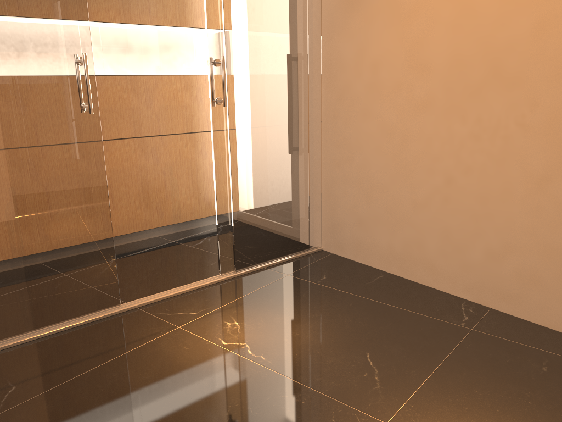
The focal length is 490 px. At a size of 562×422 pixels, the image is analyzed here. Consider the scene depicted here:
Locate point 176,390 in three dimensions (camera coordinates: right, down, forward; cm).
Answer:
(-48, 82, 224)

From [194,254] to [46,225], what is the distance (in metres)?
1.49

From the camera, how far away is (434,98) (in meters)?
3.03

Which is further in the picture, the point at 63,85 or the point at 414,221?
the point at 414,221

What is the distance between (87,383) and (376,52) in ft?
8.71

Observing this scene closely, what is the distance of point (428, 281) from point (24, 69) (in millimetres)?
2733

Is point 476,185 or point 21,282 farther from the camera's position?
point 476,185

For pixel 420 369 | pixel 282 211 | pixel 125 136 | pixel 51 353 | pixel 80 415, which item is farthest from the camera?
pixel 125 136

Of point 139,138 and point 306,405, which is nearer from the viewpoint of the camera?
point 306,405

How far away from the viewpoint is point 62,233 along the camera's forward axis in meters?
2.75

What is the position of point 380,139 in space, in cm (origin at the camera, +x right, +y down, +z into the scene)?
(70, -50, 342)

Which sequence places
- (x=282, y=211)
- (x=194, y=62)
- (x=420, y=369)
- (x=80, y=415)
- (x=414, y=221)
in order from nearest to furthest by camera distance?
(x=80, y=415) → (x=420, y=369) → (x=414, y=221) → (x=282, y=211) → (x=194, y=62)

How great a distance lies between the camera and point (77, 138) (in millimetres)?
2708

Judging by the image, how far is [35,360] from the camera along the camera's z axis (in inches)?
98.9

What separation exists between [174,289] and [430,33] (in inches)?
91.6

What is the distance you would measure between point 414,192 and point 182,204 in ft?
7.38

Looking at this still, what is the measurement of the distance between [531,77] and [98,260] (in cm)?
264

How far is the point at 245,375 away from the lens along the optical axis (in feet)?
7.70

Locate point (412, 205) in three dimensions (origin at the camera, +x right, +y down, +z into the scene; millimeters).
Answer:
(893, -35, 3305)

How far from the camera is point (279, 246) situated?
3.78 m

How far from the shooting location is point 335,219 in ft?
12.8

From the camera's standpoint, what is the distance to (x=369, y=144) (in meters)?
3.50

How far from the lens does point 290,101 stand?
11.8 ft
